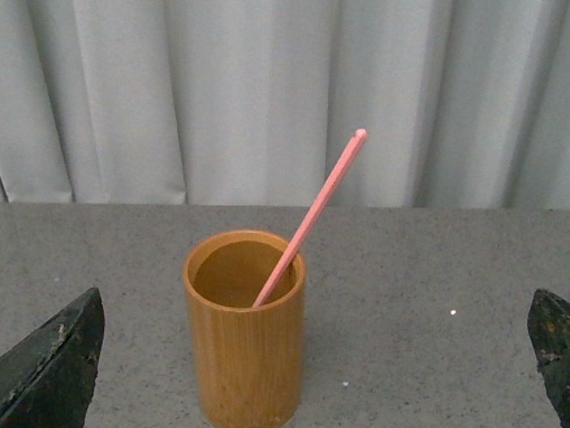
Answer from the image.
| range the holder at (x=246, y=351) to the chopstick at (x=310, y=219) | 9.5cm |
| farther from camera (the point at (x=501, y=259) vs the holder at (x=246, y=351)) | the point at (x=501, y=259) |
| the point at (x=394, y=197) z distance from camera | 65.1cm |
